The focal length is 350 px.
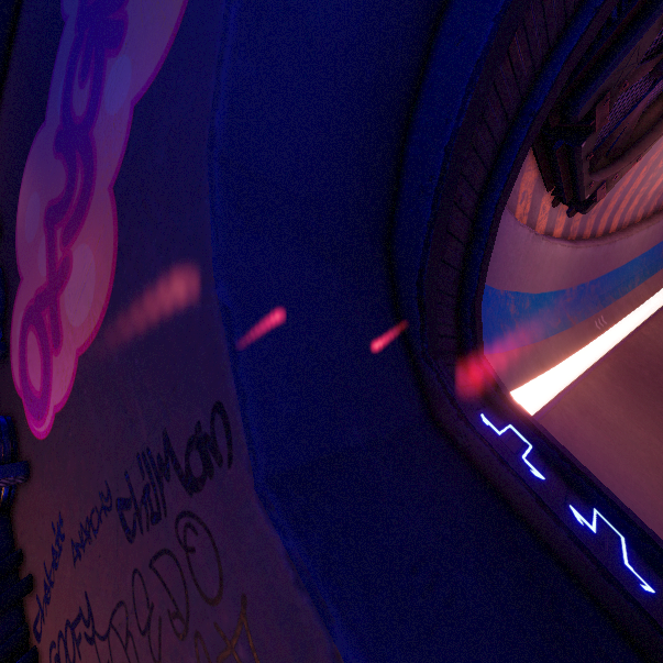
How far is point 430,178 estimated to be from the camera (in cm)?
413

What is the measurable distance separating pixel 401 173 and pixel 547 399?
9267 millimetres

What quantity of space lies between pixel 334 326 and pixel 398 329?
128 centimetres

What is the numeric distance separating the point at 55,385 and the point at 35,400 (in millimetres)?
755

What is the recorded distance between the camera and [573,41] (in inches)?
203

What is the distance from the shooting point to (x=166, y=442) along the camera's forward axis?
2500 mm

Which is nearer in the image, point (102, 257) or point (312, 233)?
point (312, 233)

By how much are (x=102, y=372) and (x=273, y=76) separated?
2898 millimetres

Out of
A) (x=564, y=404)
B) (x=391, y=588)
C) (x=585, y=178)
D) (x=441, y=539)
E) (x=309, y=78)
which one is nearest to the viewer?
(x=391, y=588)

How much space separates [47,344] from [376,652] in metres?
4.67

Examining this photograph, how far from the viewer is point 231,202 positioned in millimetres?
2467

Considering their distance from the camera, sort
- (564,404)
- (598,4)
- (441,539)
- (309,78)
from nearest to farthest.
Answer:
(441,539) → (309,78) → (598,4) → (564,404)

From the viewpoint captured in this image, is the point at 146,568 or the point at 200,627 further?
the point at 146,568

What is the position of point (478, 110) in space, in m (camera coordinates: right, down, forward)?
(1.73, -2.60, 4.14)

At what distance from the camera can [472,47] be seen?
12.9 feet

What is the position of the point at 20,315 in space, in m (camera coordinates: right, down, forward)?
(-4.46, -0.24, 5.09)

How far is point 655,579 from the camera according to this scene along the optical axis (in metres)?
4.01

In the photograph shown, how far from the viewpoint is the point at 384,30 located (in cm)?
357

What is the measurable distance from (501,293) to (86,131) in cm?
858

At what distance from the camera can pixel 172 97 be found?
2730 millimetres

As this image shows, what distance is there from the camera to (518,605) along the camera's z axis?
2.40 m

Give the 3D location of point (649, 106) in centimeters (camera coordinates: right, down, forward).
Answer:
(828, -586, 912)

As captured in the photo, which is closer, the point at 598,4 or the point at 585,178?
the point at 598,4
